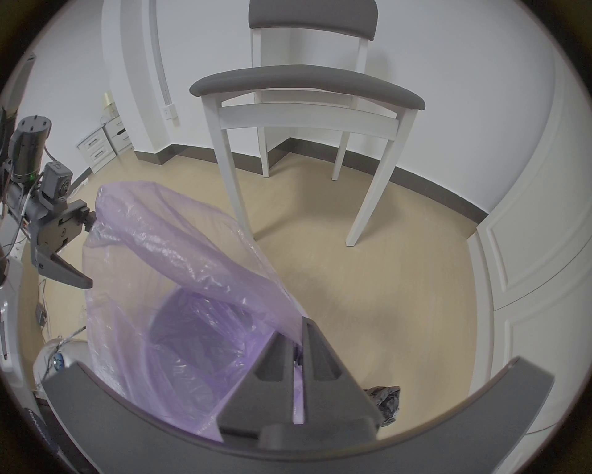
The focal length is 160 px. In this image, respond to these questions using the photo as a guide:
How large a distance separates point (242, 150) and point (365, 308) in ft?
2.595

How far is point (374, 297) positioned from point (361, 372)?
0.204m

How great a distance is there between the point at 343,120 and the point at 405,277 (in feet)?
1.586

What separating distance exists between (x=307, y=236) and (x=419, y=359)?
509mm

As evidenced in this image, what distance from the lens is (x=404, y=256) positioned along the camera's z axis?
1.624ft

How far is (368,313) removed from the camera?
0.390 meters

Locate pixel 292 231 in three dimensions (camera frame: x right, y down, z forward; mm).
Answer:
(-12, -20, 542)

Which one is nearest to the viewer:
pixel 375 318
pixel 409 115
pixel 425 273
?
pixel 409 115

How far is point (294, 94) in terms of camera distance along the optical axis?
42.9 cm

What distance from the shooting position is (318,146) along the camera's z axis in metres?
0.785

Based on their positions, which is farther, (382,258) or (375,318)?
(382,258)

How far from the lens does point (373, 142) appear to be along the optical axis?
2.149 feet

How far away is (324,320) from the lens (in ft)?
1.253

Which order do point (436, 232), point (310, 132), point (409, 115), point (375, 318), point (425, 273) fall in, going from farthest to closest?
point (310, 132) → point (436, 232) → point (425, 273) → point (375, 318) → point (409, 115)

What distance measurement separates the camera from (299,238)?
527 millimetres

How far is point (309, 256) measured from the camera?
19.24 inches

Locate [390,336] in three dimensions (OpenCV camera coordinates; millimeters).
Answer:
(256, 267, 350)

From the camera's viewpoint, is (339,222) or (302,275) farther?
(339,222)

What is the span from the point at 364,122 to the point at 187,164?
1018 millimetres

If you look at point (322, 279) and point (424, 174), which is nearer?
point (322, 279)

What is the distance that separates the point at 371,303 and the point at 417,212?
0.510 m

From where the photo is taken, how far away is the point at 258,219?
56.9cm

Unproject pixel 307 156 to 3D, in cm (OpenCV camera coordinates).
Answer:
(6.6, -46.2, 85.5)
